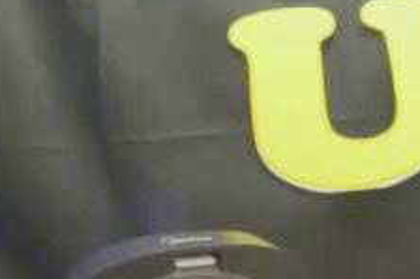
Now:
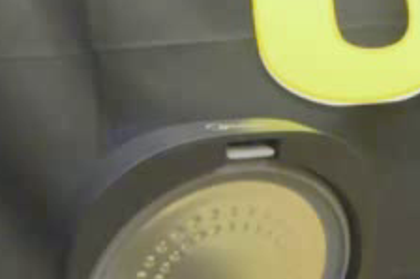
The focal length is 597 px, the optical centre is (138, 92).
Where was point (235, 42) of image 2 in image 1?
[235, 134]
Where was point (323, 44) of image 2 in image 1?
[315, 135]
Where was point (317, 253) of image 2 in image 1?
out of view
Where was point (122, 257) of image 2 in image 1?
out of view
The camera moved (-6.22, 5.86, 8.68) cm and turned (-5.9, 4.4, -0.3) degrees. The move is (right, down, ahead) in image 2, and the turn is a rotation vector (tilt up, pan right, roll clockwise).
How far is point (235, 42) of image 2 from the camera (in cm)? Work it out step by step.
In image 1: (235, 134)
Lens distortion: too large to triangulate
Estimated depth ≈ 86.3 cm
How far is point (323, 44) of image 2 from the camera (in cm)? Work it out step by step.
In image 1: (315, 135)
Lens distortion: too large to triangulate
Estimated depth ≈ 82.1 cm
